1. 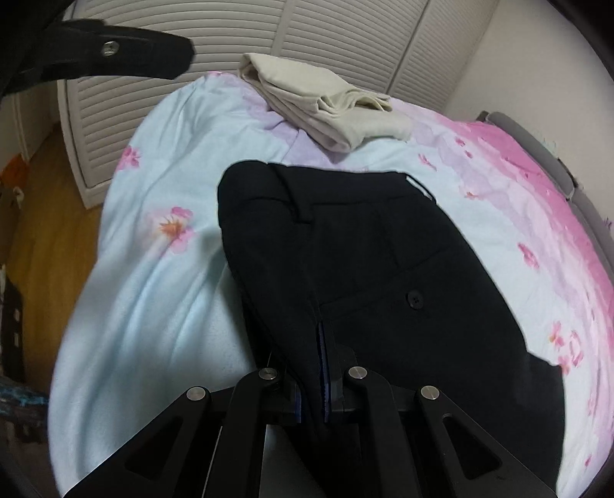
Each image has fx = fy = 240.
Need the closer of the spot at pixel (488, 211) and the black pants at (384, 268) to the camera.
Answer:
black pants at (384, 268)
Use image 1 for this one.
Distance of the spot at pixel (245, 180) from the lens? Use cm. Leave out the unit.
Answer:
12.6
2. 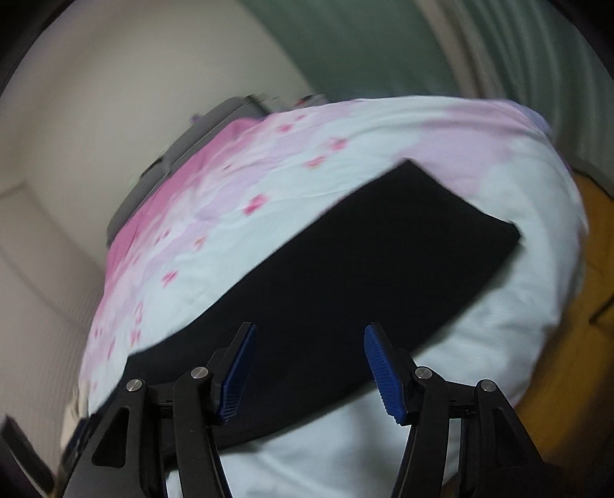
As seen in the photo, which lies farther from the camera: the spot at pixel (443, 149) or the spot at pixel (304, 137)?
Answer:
spot at pixel (304, 137)
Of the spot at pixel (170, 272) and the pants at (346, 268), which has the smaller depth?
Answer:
pants at (346, 268)
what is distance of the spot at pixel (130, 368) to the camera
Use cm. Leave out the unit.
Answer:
33.4
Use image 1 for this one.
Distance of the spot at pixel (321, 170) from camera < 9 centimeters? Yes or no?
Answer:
no
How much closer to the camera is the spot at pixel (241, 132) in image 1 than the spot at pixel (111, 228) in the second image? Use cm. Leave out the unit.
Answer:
138.2
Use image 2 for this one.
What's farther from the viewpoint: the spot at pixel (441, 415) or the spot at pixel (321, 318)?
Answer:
spot at pixel (321, 318)
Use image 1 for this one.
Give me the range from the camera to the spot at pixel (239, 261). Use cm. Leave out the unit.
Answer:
10.9
